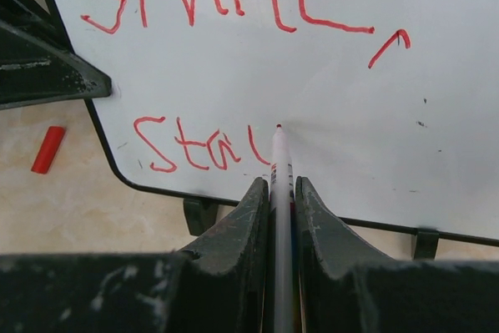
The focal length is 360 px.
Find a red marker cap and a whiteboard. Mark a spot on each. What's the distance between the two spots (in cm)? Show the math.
Red marker cap: at (54, 133), depth ≈ 31.0 cm
Whiteboard: at (450, 128), depth ≈ 18.5 cm
Offset in the image plane ≈ 28.8 cm
Depth offset = 31.0 − 18.5 = 12.5 cm
Distance = √(offset in the image plane² + depth offset²) = √(28.8² + 12.5²) = 31.4 cm
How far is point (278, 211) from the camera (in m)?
0.12
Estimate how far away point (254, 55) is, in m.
0.19
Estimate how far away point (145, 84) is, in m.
0.22
